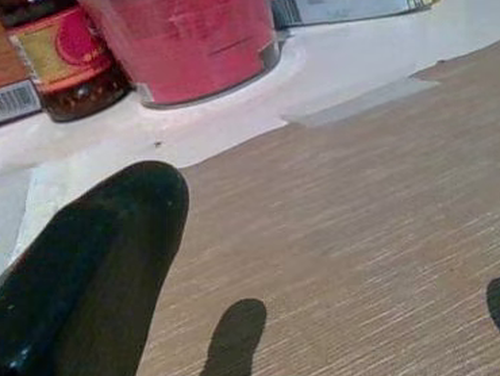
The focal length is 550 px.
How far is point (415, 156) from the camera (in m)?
0.215
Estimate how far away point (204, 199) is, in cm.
23.0
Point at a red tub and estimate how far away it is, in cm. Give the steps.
Position in the image: (185, 23)
Edge pixels: (112, 51), (266, 1)
Size in pixels = √((266 - 112)² + (51 - 1)²) = 162 px
Actual size ≈ 10.3 cm
Depth = focal length · actual size / size in pixels = 550 · 10.3 / 162 = 35.0 cm
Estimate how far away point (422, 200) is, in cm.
18.8
